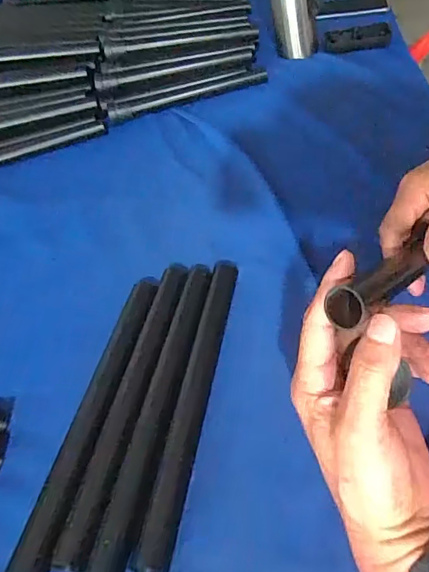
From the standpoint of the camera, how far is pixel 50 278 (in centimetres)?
55.2

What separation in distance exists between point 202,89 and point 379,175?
339 mm

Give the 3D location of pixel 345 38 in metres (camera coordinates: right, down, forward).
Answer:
(0.224, -0.431, 0.675)

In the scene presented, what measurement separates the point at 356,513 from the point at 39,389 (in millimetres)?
300

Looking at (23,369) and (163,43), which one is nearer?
(23,369)

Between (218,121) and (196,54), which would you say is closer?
(218,121)

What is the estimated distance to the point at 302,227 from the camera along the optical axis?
1.571ft

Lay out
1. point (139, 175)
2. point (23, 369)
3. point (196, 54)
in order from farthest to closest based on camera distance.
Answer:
point (196, 54), point (139, 175), point (23, 369)

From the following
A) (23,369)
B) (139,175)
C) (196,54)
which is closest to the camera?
(23,369)

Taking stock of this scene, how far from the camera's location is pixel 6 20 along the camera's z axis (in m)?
0.813

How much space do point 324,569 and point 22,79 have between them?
0.737 metres

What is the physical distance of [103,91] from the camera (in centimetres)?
69.8

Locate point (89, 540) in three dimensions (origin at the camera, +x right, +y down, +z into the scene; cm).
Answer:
(-7.2, 14.7, 37.2)

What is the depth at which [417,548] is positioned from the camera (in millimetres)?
264

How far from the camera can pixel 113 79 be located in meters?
0.702

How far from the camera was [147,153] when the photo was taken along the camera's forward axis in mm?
639

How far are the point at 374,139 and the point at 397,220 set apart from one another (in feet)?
0.819

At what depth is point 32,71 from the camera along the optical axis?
722mm

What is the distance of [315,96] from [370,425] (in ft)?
1.672

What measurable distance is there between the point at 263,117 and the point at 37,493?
465mm

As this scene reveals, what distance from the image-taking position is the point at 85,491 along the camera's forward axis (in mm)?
388

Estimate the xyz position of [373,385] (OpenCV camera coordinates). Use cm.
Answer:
(8.6, 4.5, 25.2)
